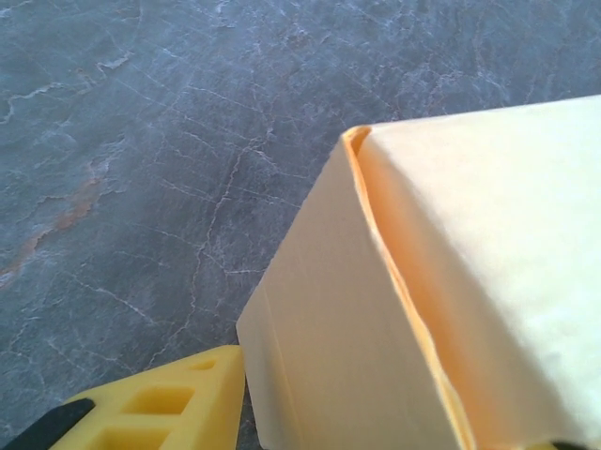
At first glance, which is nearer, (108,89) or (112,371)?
(112,371)

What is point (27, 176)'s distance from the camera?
0.12m

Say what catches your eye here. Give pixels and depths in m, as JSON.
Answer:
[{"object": "outer wall", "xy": [357, 327], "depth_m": 0.062}]

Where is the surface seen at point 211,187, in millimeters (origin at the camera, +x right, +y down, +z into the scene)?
(-33, -15, 147)

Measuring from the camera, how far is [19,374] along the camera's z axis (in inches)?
4.15

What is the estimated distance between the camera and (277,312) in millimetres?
92

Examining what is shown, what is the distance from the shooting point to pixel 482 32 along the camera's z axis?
0.847 feet

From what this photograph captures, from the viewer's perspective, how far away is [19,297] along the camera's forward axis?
112 millimetres

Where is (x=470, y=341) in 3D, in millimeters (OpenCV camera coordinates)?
(23, 15, 49)

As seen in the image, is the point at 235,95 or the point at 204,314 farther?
the point at 235,95

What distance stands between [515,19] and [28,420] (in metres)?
0.37

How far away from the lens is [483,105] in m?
0.23

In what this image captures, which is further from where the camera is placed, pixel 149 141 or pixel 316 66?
pixel 316 66

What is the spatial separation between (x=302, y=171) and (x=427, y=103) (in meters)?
0.10

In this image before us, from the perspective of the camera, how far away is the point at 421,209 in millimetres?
54

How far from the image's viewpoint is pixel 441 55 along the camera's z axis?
9.10 inches

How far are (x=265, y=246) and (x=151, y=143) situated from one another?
6.0cm

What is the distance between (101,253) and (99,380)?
0.132ft
